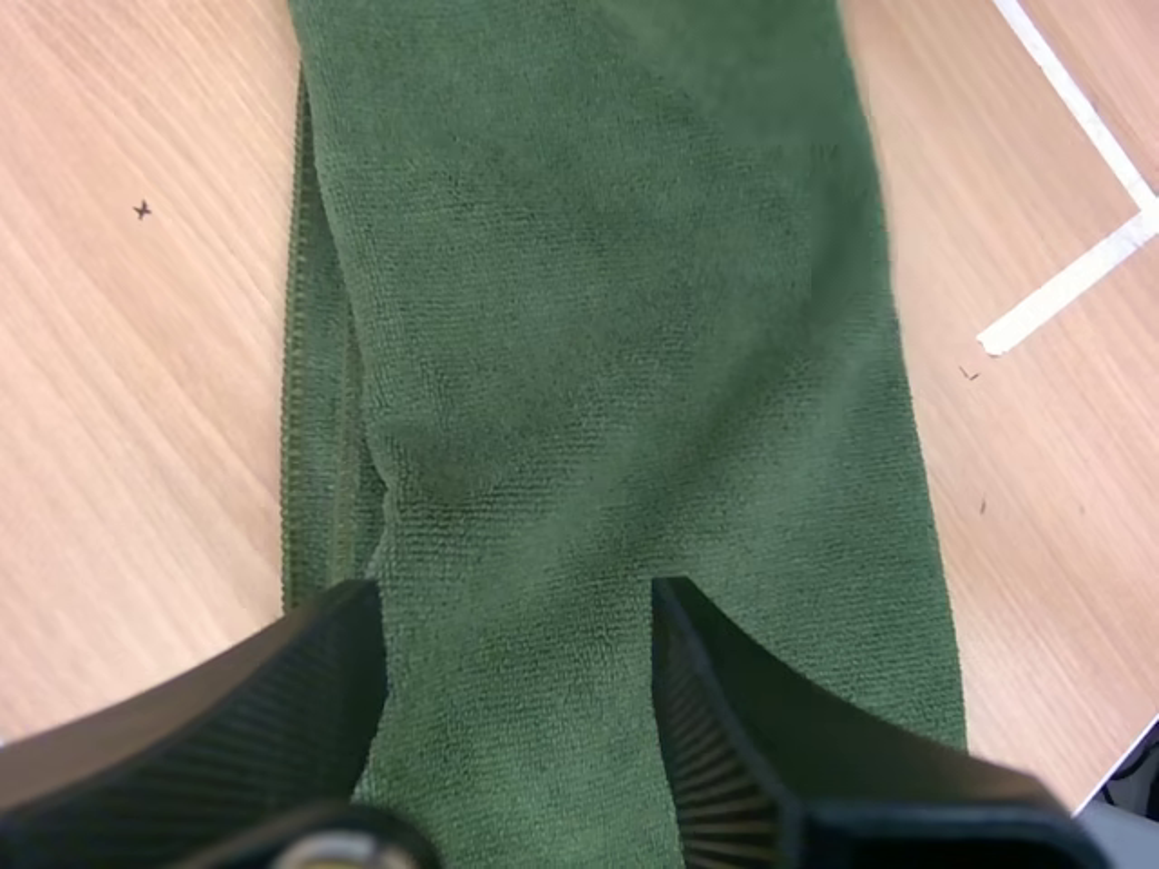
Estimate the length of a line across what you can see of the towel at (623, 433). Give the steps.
Actual span ≈ 19.7 cm
Opposite edges: (285, 433), (913, 433)
Span in the image = 913 − 285 = 628 px
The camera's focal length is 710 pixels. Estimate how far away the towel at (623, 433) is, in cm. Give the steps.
Distance = focal length × actual span / span in the image = 710 × 19.7 / 628 = 22.3 cm
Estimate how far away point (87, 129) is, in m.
0.204
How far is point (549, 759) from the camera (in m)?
0.191
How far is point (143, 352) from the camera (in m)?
0.197
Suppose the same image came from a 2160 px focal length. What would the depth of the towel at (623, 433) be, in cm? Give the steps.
Distance = focal length × actual span / span in the image = 2160 × 19.7 / 628 = 67.8 cm
